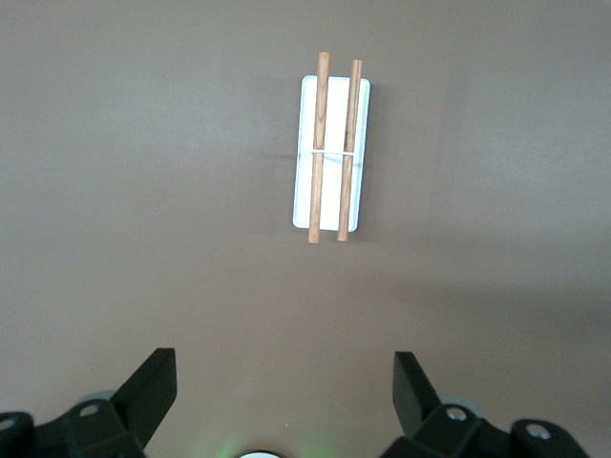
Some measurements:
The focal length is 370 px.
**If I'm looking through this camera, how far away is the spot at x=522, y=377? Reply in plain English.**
The camera sees the spot at x=522, y=377 at a depth of 64 centimetres.

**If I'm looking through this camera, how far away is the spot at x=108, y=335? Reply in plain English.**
The camera sees the spot at x=108, y=335 at a depth of 68 centimetres.

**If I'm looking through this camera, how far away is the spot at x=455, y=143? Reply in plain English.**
The camera sees the spot at x=455, y=143 at a depth of 59 centimetres.

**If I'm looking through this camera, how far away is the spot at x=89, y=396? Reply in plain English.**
The camera sees the spot at x=89, y=396 at a depth of 70 centimetres.

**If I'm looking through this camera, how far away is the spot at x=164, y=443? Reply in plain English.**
The camera sees the spot at x=164, y=443 at a depth of 71 centimetres.

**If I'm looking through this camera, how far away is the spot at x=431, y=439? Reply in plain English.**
The camera sees the spot at x=431, y=439 at a depth of 9 centimetres.

